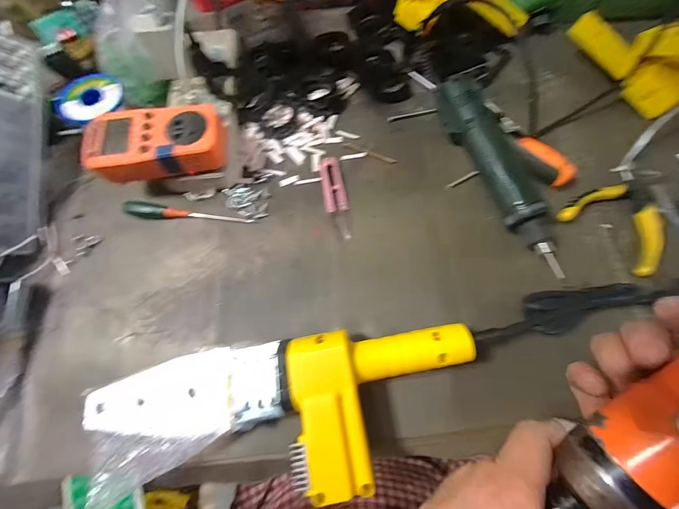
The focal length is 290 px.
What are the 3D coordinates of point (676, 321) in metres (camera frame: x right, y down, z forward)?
(0.164, 0.032, 0.141)

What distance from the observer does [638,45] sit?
338 mm

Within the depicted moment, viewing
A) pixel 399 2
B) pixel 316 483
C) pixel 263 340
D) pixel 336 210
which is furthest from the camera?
pixel 399 2

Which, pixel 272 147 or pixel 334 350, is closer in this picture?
pixel 334 350

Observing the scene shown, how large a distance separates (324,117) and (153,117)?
0.187 m

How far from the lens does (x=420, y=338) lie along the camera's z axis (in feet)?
0.806

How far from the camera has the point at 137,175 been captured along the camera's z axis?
12.39 inches

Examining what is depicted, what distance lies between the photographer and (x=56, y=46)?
363 millimetres

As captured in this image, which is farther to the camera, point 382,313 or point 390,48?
point 390,48

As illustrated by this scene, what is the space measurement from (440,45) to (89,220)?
497mm

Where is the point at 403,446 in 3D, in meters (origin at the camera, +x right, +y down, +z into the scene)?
(0.057, 0.171, 0.259)

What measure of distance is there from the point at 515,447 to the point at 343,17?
0.528 meters

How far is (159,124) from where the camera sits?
291mm

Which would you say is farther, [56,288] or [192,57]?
[192,57]

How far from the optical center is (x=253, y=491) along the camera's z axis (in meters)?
0.341

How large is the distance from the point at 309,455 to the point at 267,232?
0.694 ft

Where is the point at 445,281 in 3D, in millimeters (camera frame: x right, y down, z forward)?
(109, 28, 300)

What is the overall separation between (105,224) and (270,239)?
19.4cm

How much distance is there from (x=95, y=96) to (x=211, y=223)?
0.583 ft

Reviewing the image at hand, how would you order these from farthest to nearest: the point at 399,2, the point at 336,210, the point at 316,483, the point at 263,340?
the point at 399,2 → the point at 336,210 → the point at 263,340 → the point at 316,483

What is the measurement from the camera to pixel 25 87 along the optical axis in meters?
0.314

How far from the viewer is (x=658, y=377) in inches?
5.34

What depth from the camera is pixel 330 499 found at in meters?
0.206
